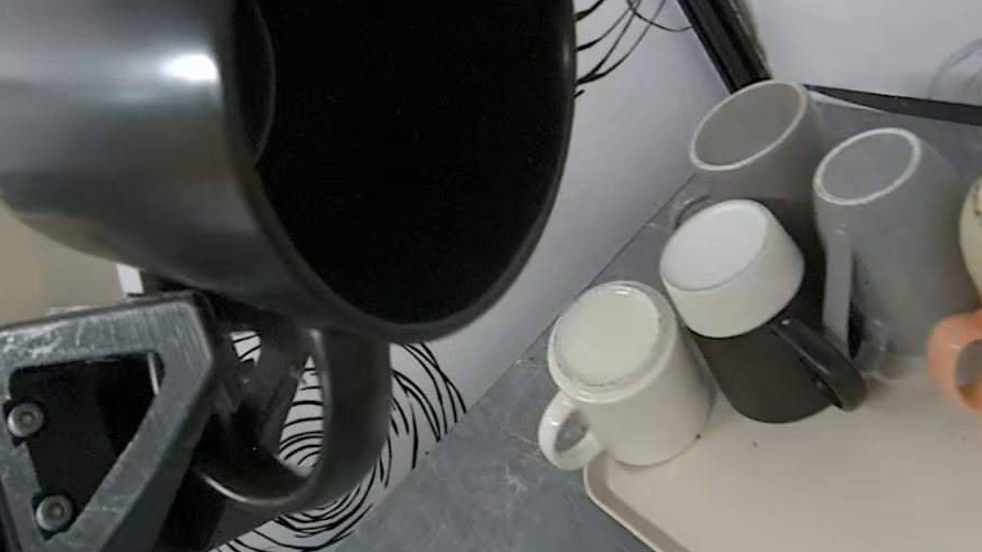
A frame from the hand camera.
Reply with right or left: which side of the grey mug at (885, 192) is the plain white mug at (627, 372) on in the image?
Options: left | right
left
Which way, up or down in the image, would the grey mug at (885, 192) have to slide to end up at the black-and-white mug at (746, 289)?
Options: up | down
down
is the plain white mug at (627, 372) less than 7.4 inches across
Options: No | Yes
Yes
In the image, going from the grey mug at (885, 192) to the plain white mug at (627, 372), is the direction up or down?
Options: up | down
down
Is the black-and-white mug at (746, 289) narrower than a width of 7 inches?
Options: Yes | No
Yes
